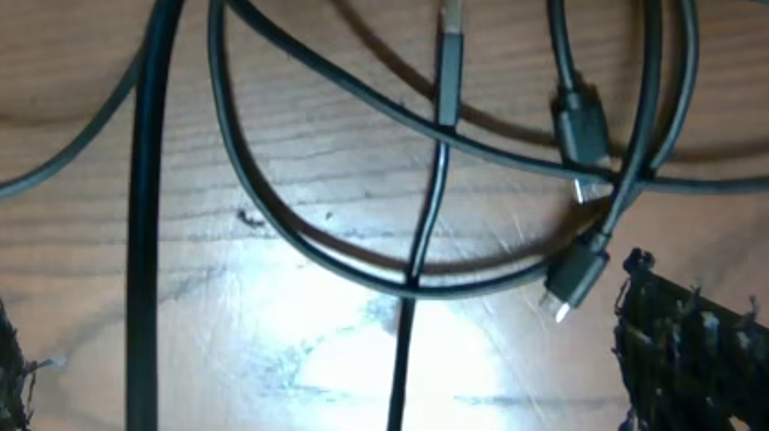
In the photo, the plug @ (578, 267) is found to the right of the gripper.
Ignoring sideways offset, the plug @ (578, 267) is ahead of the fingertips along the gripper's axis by 0.077 metres.
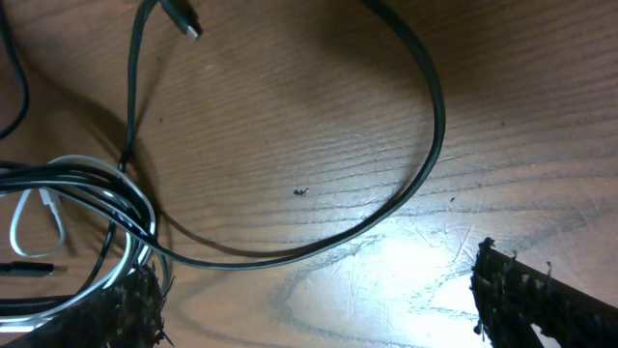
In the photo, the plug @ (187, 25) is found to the left of the gripper.
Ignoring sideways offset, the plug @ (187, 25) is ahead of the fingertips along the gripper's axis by 0.137 metres.
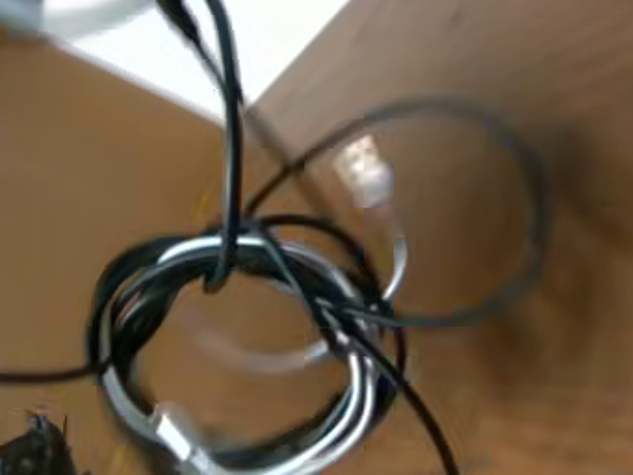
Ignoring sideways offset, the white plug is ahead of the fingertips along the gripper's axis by 0.409 metres.
